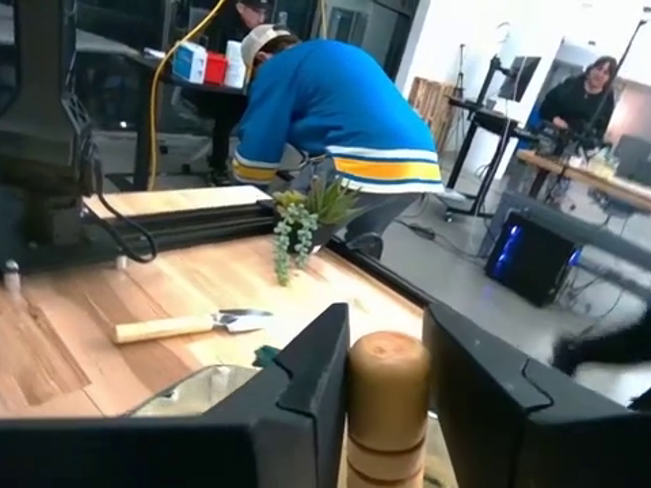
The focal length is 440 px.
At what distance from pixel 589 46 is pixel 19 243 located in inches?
171.75

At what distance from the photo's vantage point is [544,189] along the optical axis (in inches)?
118.38

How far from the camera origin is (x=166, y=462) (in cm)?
3.6

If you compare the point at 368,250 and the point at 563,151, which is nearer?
the point at 368,250

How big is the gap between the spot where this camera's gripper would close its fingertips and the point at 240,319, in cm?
40.6

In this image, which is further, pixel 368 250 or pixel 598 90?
pixel 598 90

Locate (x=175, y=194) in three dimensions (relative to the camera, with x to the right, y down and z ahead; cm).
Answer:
(-25.3, -8.4, 76.2)

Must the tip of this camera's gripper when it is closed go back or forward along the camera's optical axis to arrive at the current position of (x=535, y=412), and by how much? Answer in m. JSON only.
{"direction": "back", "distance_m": 0.052}

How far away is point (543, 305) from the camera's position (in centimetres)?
262.5

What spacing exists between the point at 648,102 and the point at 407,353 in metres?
4.122

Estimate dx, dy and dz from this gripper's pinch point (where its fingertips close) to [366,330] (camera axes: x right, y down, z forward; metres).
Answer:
(0.035, 0.088, 0.434)

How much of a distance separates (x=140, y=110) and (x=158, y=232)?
6.744 feet

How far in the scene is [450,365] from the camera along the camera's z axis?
3.27 inches

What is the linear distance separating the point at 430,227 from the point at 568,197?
1.036 metres

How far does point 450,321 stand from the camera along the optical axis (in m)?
0.091

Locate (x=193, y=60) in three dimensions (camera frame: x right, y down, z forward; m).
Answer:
(-0.620, -0.867, 2.106)

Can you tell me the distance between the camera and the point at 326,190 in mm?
645

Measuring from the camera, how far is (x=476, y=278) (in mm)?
2827

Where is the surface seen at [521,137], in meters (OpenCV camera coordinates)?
(1.468, -0.797, 3.202)

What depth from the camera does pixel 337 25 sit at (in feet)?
13.944

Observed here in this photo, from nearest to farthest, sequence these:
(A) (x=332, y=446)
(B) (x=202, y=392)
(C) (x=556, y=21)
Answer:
(A) (x=332, y=446)
(B) (x=202, y=392)
(C) (x=556, y=21)

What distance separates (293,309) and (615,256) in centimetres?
269.9

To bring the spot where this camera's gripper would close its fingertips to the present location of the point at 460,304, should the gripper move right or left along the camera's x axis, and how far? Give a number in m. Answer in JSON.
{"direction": "right", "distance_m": 0.755}

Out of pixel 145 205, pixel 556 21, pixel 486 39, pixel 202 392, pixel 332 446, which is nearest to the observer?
pixel 332 446

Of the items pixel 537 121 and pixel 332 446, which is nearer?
pixel 332 446

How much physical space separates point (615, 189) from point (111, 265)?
288.8 centimetres

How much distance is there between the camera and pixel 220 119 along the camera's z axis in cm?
297.2
